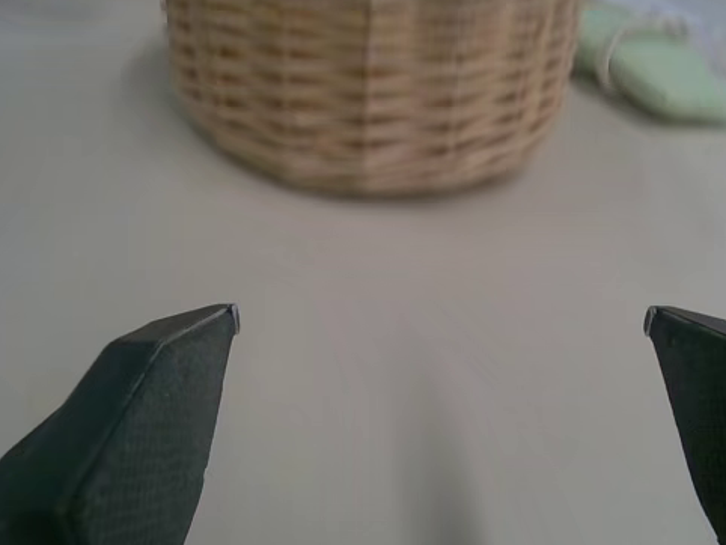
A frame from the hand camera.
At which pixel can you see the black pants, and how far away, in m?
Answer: No black pants visible
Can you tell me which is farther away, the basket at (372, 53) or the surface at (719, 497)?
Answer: basket at (372, 53)
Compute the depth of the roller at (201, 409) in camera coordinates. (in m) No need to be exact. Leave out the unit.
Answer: Not in the image
